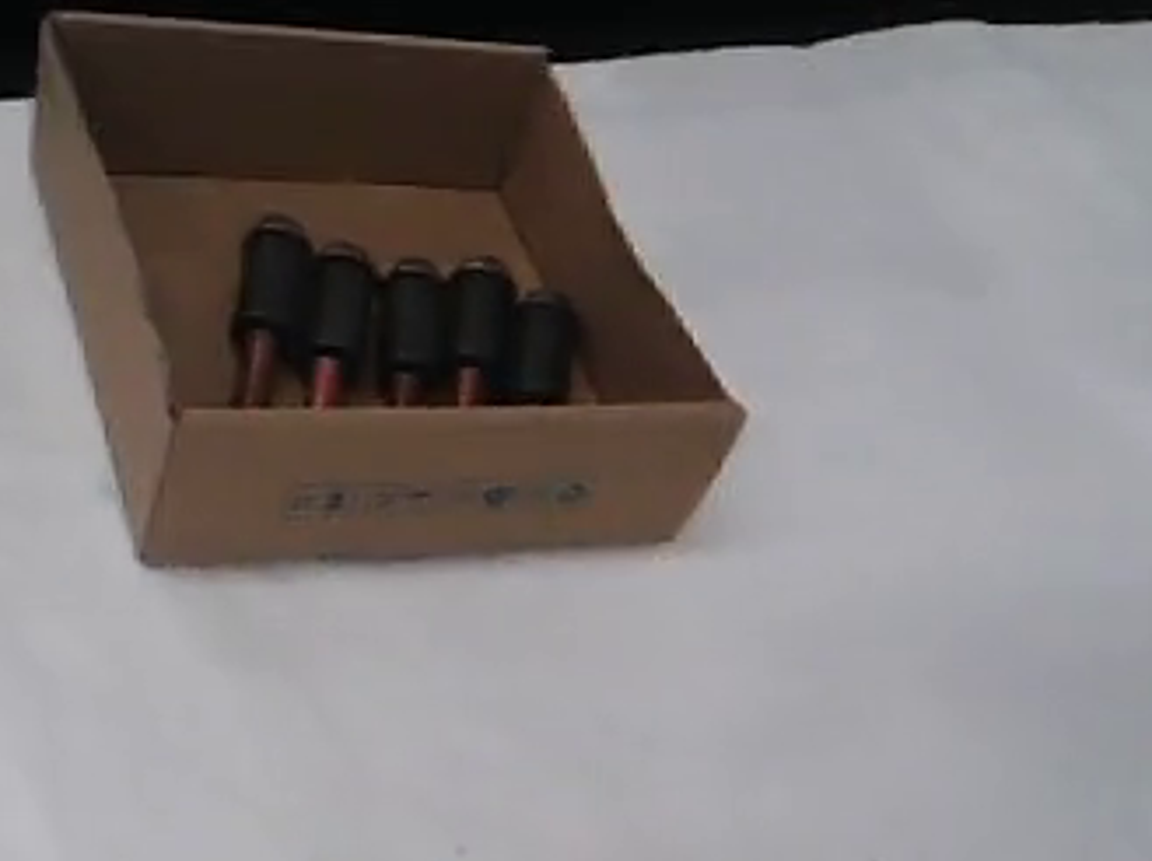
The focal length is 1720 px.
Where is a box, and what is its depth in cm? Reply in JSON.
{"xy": [442, 488], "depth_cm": 41.8}
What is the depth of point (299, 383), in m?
0.467
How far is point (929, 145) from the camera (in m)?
0.635
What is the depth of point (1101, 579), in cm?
50.8
